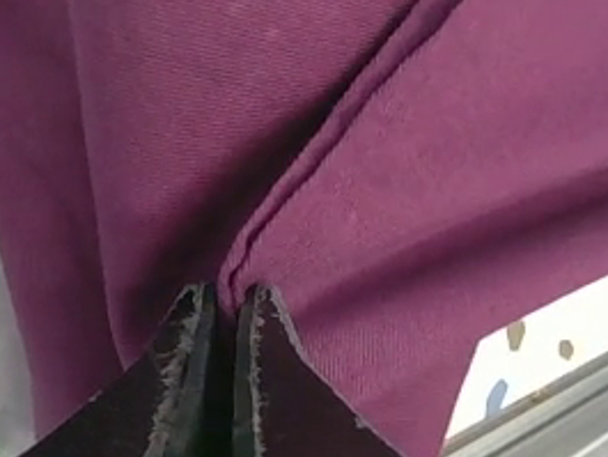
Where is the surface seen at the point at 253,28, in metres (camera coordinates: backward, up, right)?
(-0.161, 0.036, -0.009)

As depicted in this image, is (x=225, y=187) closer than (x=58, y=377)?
Yes

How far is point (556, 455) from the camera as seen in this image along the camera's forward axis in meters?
0.377

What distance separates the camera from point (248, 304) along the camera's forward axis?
0.129 metres

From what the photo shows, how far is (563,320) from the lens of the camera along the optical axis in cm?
35.5

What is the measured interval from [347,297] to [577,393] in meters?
0.234

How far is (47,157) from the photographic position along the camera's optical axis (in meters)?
0.174

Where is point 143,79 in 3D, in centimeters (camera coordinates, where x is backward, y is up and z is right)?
(-15.0, 2.5, -2.7)

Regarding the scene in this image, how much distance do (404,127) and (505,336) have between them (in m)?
0.171

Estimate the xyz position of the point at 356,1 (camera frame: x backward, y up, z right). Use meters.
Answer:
(-0.176, 0.045, 0.010)

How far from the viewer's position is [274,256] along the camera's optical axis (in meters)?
0.156

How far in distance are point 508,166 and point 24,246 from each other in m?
0.105

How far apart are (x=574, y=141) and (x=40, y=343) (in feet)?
0.426

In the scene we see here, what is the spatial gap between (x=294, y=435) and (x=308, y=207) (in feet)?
0.264

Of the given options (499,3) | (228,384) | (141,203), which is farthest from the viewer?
(499,3)

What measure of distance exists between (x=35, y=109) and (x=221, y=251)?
48mm

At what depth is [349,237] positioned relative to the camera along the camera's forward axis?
170mm

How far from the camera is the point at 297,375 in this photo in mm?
103

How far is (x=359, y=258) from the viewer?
17.2 cm

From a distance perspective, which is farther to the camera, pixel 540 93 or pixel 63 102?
pixel 540 93

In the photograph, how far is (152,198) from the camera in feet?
0.505

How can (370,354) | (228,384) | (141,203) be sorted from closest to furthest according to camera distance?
1. (228,384)
2. (141,203)
3. (370,354)

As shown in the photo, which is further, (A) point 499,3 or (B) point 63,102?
(A) point 499,3
